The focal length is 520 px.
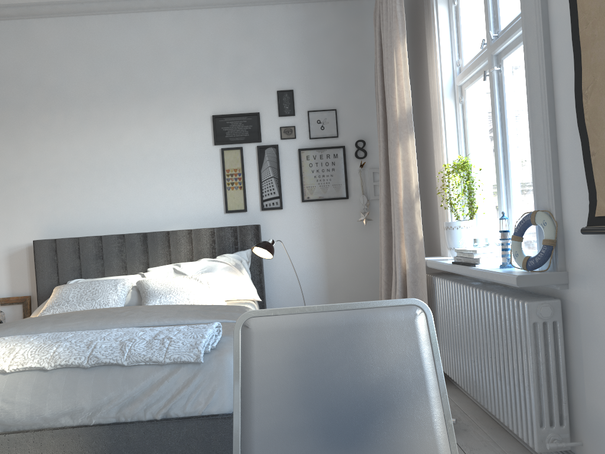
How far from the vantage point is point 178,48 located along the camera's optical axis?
13.3 ft

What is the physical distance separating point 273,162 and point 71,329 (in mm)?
2018

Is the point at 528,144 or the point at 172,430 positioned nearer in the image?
the point at 172,430

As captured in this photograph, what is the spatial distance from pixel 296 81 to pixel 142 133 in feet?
4.12

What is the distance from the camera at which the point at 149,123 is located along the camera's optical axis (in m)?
4.05

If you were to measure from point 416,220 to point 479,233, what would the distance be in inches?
23.7

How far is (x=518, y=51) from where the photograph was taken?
2.38m

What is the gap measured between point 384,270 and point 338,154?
1034 mm

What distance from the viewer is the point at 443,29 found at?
3.10 m

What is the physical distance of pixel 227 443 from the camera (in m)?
1.89

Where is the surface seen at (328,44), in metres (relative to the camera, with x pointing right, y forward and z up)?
(0.20, 4.09, 1.50)

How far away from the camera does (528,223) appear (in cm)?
199

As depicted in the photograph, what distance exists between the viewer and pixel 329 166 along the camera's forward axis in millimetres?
4087

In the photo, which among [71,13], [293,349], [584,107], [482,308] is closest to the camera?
[293,349]

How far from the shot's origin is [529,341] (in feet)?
6.16

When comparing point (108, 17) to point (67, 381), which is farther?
point (108, 17)

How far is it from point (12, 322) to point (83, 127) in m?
1.81

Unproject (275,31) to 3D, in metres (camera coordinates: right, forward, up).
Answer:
(-0.21, 4.08, 1.60)

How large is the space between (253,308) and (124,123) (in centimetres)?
184

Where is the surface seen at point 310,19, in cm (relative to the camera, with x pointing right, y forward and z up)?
(6, 409, 169)

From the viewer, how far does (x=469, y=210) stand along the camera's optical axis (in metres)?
2.79

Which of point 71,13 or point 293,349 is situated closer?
point 293,349

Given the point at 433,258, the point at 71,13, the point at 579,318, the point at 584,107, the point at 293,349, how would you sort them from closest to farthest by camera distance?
the point at 293,349
the point at 584,107
the point at 579,318
the point at 433,258
the point at 71,13
